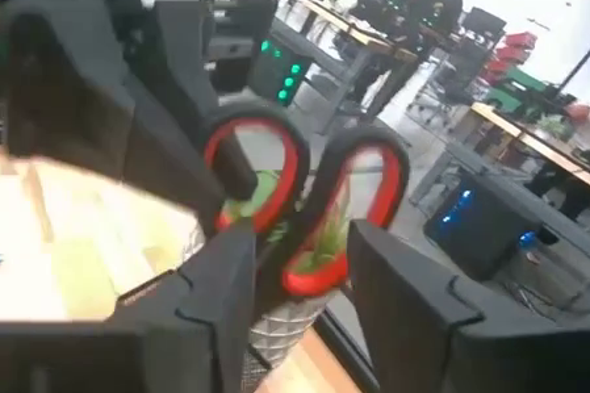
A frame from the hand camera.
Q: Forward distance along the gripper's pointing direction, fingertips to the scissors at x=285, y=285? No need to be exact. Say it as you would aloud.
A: two centimetres
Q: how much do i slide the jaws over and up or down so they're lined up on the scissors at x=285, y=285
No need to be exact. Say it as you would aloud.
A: zero centimetres to the left and three centimetres down
